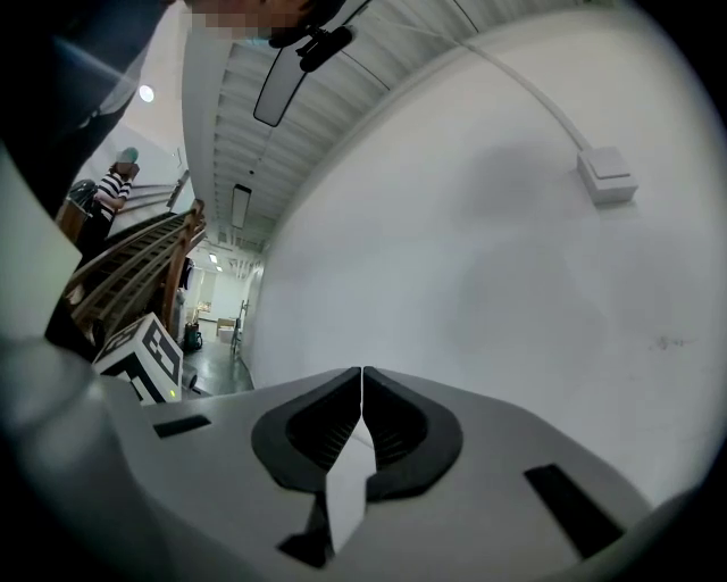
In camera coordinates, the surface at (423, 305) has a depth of 37.1cm.
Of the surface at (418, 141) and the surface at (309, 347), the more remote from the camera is the surface at (309, 347).
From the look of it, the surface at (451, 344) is 30.2cm from the camera.
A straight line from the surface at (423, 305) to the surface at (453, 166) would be 36.8cm long.
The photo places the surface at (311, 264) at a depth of 95.8cm.
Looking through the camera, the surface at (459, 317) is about 30.2cm away.
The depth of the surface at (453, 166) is 36.7cm.
